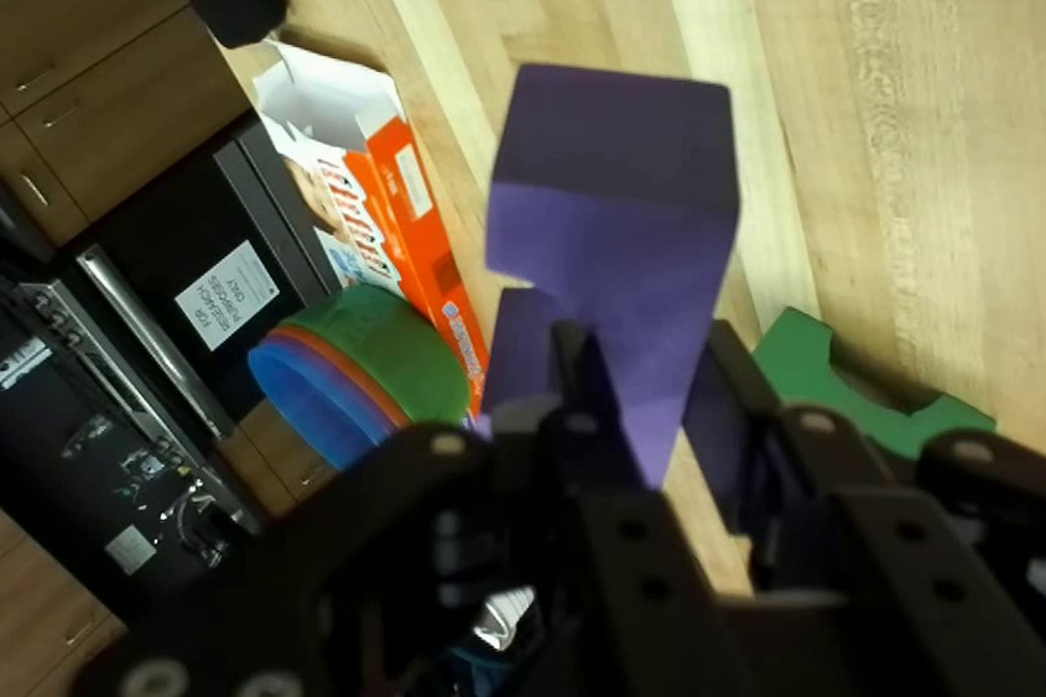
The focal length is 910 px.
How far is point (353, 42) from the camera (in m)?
0.40
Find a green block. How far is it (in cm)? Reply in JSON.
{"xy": [795, 348], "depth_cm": 31.2}
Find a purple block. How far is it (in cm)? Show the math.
Pixel: (613, 187)
Opposite edges: (486, 245), (718, 292)
Apparent size = √((718 - 486)² + (292 - 245)²) = 237 px
Physical size ≈ 3.9 cm
Distance from the camera = focal length × physical size / apparent size = 910 × 3.9 / 237 = 15.0 cm
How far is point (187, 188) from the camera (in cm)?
265.9
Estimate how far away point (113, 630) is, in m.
3.19
